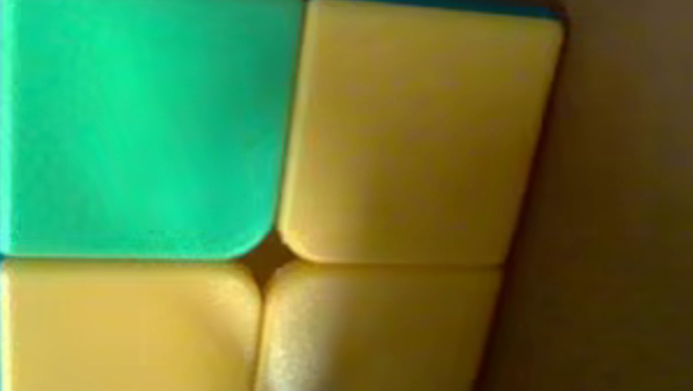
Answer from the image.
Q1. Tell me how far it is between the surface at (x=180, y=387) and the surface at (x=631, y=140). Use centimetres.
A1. 4.9 cm.

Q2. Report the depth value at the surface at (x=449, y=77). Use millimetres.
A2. 75 mm.

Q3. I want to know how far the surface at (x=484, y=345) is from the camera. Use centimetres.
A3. 8.8 cm.

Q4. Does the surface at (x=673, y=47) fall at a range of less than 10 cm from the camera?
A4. Yes.

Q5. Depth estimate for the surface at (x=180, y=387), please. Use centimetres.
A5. 7.6 cm.

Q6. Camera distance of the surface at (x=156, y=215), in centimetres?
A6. 7.0 cm.

